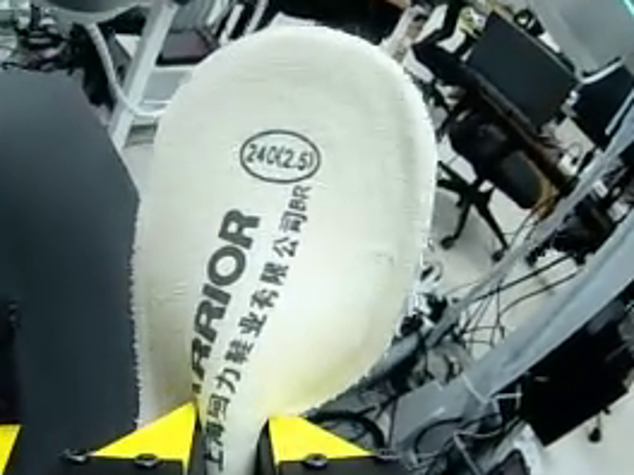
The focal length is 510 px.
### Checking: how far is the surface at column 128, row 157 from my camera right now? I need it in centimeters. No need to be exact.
167 cm.

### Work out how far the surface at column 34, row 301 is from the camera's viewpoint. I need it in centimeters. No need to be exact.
33 cm.

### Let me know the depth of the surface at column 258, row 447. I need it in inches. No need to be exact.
4 in.

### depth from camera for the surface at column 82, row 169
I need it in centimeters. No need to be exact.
45 cm.

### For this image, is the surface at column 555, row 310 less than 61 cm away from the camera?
No.

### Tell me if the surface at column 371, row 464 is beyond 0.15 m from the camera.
No.

